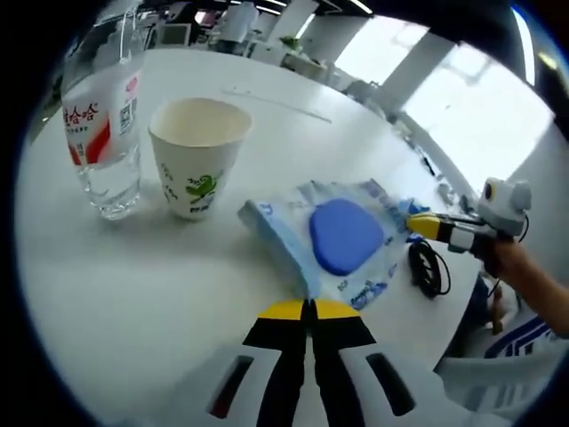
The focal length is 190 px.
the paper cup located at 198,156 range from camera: 87 millimetres.
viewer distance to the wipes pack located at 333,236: 169 millimetres.
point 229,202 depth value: 170 millimetres.
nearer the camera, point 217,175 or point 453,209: Point 217,175.
